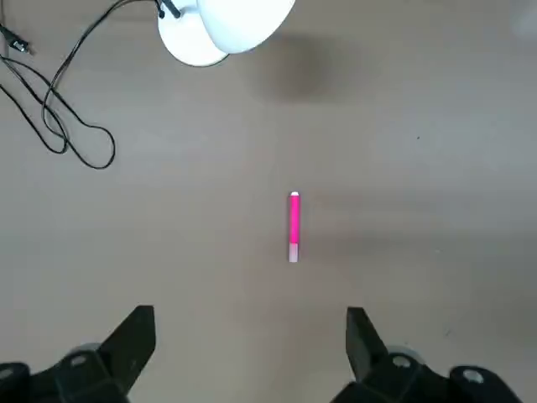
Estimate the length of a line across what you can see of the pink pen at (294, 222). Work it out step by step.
True span ~ 13.4 cm
Edges: (294, 191), (294, 262)
Apparent span = 262 - 191 = 71 px
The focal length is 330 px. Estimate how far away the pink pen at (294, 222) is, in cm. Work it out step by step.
Depth = focal length * true span / apparent span = 330 * 13.4 / 71 = 62.3 cm
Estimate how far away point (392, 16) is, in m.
0.571
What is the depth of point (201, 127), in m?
0.591
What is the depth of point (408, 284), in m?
0.636
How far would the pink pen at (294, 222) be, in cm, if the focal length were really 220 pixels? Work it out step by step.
Depth = focal length * true span / apparent span = 220 * 13.4 / 71 = 41.5 cm
